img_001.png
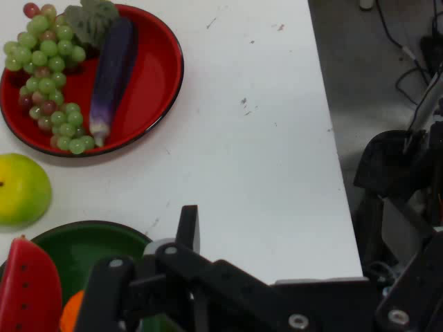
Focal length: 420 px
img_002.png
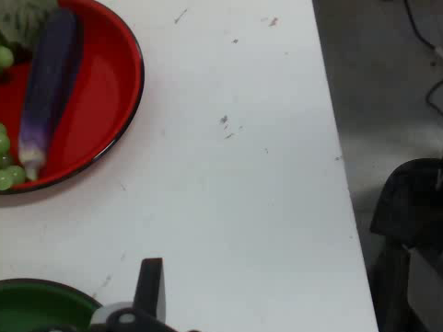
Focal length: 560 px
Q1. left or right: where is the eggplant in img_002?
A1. left

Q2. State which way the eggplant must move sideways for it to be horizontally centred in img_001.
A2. right

